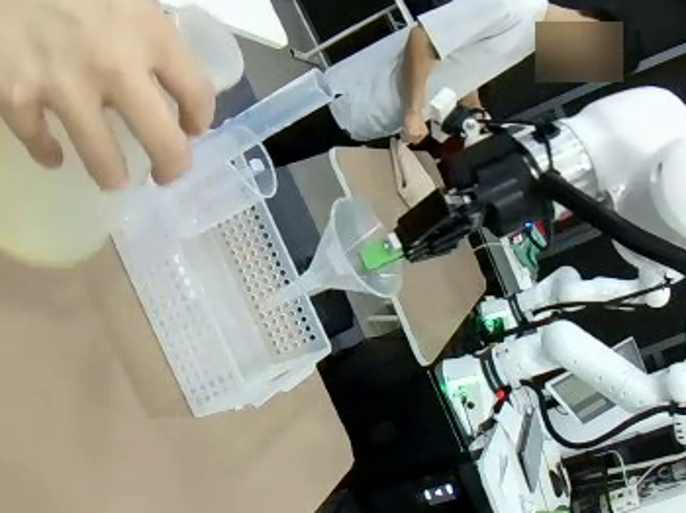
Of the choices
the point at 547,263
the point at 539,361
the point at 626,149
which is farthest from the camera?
the point at 547,263

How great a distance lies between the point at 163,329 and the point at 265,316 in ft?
0.711

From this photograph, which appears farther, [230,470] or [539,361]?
[539,361]

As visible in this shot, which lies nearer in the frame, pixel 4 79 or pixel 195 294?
pixel 4 79

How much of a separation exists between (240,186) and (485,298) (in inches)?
82.24

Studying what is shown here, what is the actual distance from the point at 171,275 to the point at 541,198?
1.161 feet

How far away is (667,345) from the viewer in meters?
4.477

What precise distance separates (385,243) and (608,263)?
14.284ft

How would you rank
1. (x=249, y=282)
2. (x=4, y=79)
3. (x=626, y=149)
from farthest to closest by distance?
(x=249, y=282)
(x=626, y=149)
(x=4, y=79)

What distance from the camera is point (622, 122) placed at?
25.13 inches

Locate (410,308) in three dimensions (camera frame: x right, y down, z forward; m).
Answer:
(0.172, 0.131, 1.797)

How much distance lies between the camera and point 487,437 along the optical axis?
74.71 inches

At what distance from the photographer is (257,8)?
134.1 cm

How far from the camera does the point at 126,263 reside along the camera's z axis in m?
0.660

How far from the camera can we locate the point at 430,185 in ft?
8.316

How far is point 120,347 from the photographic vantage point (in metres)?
0.608

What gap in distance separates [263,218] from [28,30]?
550mm

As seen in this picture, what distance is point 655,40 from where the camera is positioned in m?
4.288

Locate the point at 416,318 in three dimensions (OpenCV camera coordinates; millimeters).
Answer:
(189, 157, 1811)

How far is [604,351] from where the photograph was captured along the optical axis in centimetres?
165.4

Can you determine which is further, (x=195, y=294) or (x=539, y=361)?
(x=539, y=361)

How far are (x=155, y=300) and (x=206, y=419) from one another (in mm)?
129

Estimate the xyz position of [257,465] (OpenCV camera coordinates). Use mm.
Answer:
(-90, 218, 717)
